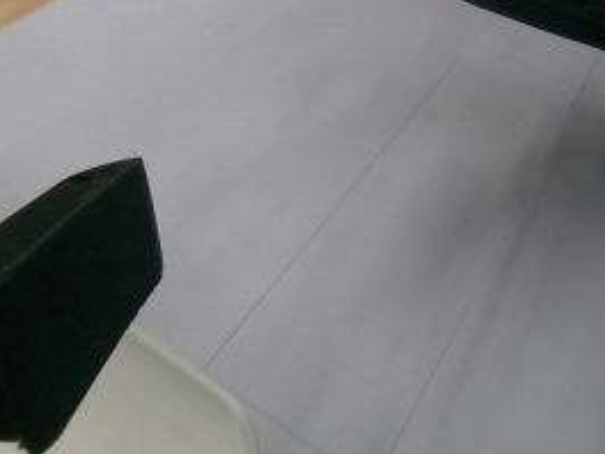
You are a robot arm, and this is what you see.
In this image, the depth of the surface at column 349, row 63 is roughly 14.4 inches.
Seen from the camera, of the surface at column 145, row 317 and the surface at column 221, row 10 the further one is the surface at column 221, row 10.
A straight line from the surface at column 528, row 308 to the surface at column 74, row 244 would be 9.2 inches long.
The Euclidean distance from the surface at column 562, row 450 to the surface at column 221, row 10 measures 15.1 inches.
